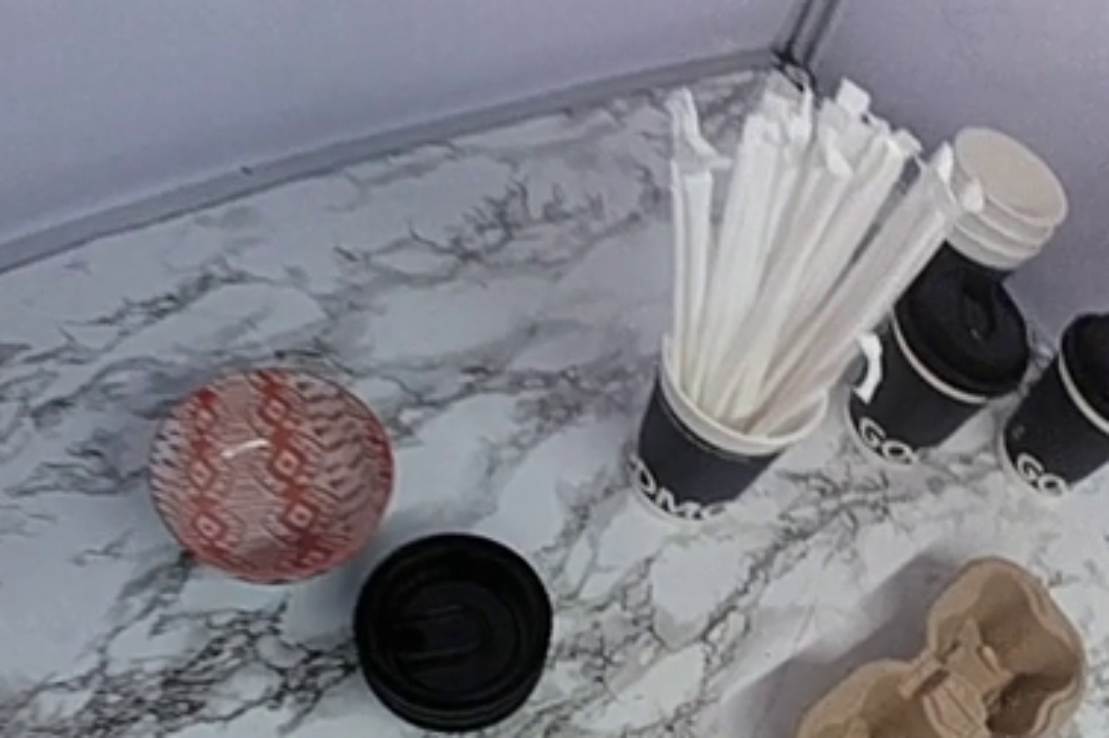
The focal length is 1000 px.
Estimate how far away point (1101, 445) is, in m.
0.528
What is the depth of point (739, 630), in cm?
51.2
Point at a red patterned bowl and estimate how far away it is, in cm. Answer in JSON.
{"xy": [272, 466], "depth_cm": 51.8}
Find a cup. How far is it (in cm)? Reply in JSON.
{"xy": [1101, 398], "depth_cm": 50.9}
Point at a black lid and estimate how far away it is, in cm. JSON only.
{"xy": [454, 607], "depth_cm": 46.8}
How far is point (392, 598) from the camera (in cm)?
45.9
